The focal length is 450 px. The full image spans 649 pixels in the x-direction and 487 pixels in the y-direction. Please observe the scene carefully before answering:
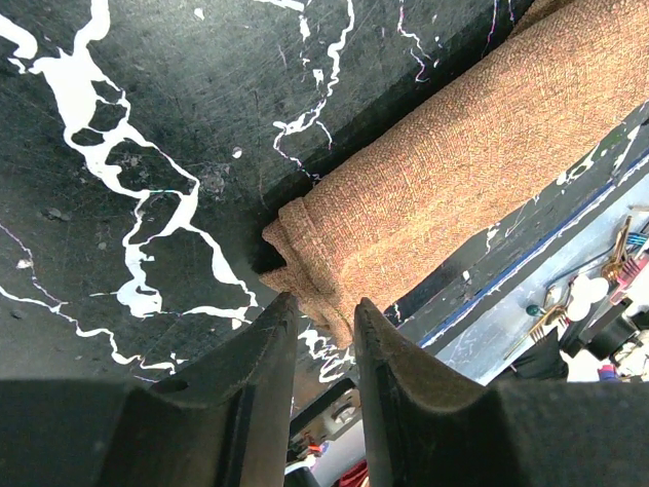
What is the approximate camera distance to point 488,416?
0.116ft

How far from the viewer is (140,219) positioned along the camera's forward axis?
123 millimetres

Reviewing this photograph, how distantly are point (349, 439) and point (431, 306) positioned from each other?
20.1cm

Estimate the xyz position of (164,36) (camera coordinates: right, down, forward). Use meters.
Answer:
(-0.034, -0.044, 0.096)

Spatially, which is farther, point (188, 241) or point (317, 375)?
point (317, 375)

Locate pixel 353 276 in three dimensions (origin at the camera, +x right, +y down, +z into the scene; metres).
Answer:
(0.011, 0.012, 0.160)

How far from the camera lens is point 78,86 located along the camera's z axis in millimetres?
92

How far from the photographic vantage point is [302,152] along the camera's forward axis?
14.2cm

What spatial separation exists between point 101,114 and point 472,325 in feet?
1.287

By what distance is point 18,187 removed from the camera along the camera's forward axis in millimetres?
99

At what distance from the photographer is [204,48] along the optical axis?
0.102m

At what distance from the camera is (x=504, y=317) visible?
488 millimetres

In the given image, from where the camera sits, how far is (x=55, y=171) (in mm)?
101

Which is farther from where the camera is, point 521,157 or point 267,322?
point 521,157

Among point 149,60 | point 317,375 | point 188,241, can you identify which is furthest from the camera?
point 317,375

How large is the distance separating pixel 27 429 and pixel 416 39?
0.140 metres

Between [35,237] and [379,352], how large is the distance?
0.087 m

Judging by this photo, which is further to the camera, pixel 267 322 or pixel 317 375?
pixel 317 375

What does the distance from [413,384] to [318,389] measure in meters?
0.237

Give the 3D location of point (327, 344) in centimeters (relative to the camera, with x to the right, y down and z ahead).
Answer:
(0.2, 5.8, 25.4)

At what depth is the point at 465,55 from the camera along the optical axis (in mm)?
156

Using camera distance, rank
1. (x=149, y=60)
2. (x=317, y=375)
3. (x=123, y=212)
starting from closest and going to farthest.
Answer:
(x=149, y=60) < (x=123, y=212) < (x=317, y=375)

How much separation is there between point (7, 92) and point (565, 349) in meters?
1.215
